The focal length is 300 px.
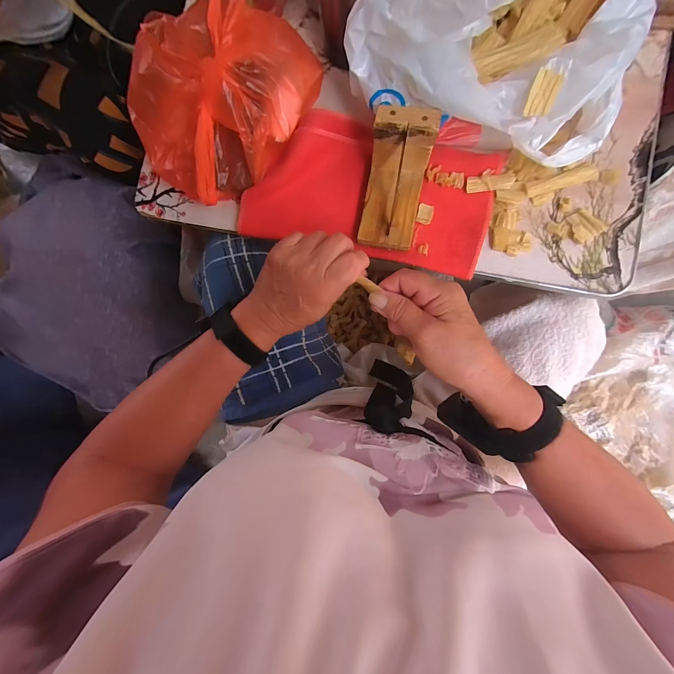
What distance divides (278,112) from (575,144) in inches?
12.42

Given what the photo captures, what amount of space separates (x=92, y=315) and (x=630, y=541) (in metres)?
0.751

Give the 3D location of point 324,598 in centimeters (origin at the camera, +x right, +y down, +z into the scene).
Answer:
(-0.6, 12.4, 14.0)

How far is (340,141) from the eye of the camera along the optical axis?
1.125 feet

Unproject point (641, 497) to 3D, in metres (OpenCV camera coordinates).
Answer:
(0.244, 0.128, 0.236)

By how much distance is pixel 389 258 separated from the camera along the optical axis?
34.1 cm

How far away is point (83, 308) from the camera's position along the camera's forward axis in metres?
0.525

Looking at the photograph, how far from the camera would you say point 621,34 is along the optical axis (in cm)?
24.2

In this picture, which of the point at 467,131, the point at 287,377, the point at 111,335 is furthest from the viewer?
the point at 111,335

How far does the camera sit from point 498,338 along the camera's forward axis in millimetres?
391

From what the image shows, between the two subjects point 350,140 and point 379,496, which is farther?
point 350,140

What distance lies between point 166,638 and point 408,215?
0.369m

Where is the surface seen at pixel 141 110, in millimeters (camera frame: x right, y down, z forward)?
(-219, -254, 330)

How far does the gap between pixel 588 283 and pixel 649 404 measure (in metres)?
0.489

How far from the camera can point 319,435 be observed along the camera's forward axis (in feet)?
0.873

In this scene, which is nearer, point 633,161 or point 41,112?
point 633,161

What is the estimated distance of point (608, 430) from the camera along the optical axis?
571 mm

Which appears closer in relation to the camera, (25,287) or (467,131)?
(467,131)

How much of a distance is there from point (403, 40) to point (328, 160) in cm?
12.2

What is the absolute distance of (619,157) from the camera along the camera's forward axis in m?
0.332

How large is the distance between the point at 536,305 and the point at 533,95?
21.3 centimetres

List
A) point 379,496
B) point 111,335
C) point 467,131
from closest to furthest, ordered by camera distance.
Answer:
point 379,496 < point 467,131 < point 111,335

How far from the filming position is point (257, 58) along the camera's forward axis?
31.1cm
